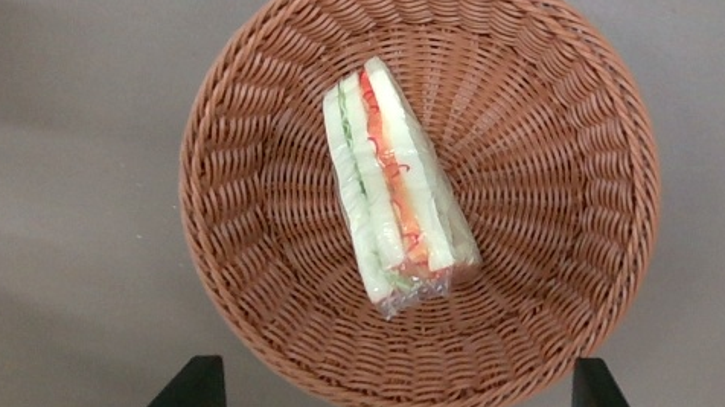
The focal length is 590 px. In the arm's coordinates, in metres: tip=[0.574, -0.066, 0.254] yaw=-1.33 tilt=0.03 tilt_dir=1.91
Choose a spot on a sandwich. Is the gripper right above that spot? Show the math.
Sandwich: at (396, 194)
Where the gripper would land: (430, 238)
Error right in the picture ~ -0.018 m
Error up in the picture ~ 0.018 m
Picture right, in the arm's axes = (cos(yaw), sin(yaw)) = (cos(-1.33), sin(-1.33)) = (0.238, -0.971)
Picture up, in the arm's axes = (-sin(yaw), cos(yaw)) = (0.971, 0.238)
Move = error right * picture right + error up * picture up = -0.018 * (0.238, -0.971) + 0.018 * (0.971, 0.238) = (0.013, 0.022) m
Target = tip + move = (0.574, -0.066) + (0.013, 0.022) = (0.587, -0.044) m
Length of the move = sqrt(0.013**2 + 0.022**2) = 0.026 m
Lined up (within 0.02 m)? 0.026 >= 0.02, so no
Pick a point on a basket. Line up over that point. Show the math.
Basket: at (596, 259)
Where the gripper would land: (430, 238)
Error right in the picture ~ 0.103 m
Error up in the picture ~ -0.040 m
Picture right, in the arm's axes = (cos(yaw), sin(yaw)) = (cos(-1.33), sin(-1.33)) = (0.238, -0.971)
Picture up, in the arm's axes = (-sin(yaw), cos(yaw)) = (0.971, 0.238)
Move = error right * picture right + error up * picture up = 0.103 * (0.238, -0.971) + (-0.040) * (0.971, 0.238) = (-0.014, -0.110) m
Target = tip + move = (0.574, -0.066) + (-0.014, -0.110) = (0.560, -0.176) m
Length of the move = sqrt((-0.014)**2 + (-0.110)**2) = 0.111 m
Lined up before moving (within 0.02 m)? 0.111 >= 0.02, so no
